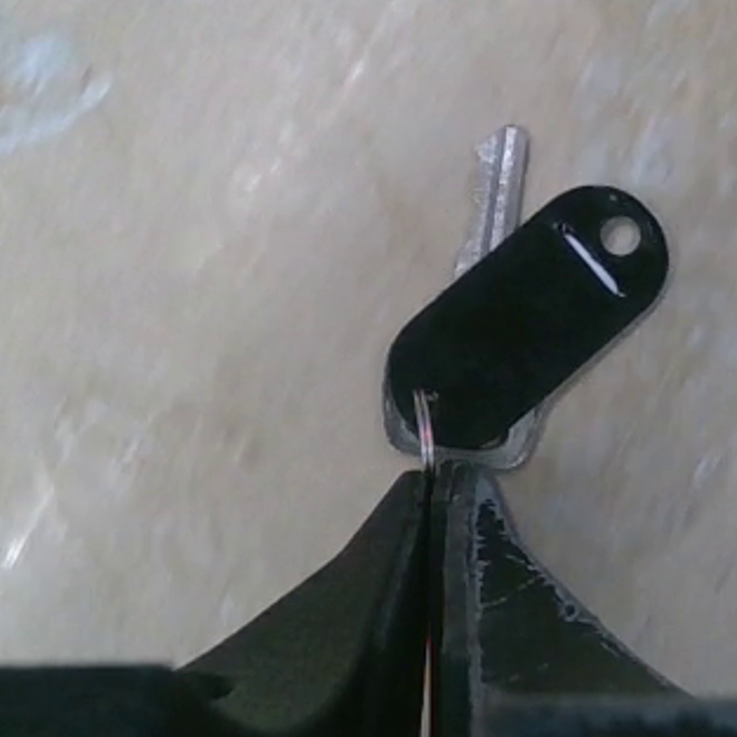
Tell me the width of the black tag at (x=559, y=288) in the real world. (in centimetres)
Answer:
2.2 centimetres
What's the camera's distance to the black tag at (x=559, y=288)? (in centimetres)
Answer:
15.2 centimetres
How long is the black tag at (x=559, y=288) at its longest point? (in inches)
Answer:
1.7 inches
